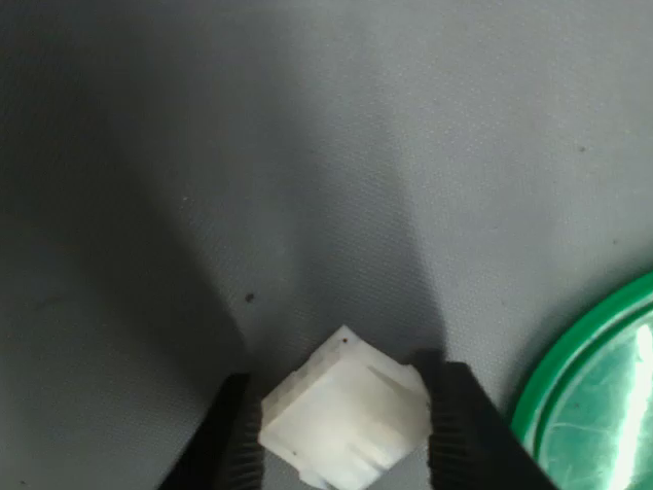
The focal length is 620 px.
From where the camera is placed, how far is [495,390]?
0.410 feet

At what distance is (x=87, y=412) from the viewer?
0.126 metres

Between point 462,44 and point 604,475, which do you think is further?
point 604,475

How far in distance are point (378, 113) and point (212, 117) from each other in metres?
0.028

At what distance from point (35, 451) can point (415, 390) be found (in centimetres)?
7.9

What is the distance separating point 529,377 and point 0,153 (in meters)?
0.105

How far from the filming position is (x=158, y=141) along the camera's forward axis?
10.5cm

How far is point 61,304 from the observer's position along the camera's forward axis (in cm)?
11.6

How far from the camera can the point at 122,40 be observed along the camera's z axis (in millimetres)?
99

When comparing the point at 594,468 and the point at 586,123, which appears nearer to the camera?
the point at 586,123

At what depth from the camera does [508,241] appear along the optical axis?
0.113 meters

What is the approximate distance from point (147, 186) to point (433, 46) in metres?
0.053

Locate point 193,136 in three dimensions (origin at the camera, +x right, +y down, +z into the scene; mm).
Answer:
(-22, -18, 105)

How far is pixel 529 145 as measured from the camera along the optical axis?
0.349 feet

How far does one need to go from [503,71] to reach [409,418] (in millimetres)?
65

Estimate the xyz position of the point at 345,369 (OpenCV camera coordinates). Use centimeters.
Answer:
(0.3, 2.3, 11.5)

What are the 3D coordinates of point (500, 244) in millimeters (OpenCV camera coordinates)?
(31, 0, 113)

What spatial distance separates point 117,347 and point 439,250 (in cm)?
6.3

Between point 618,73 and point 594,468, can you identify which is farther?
point 594,468

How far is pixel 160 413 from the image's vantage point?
0.413ft

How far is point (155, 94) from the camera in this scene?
0.102 meters
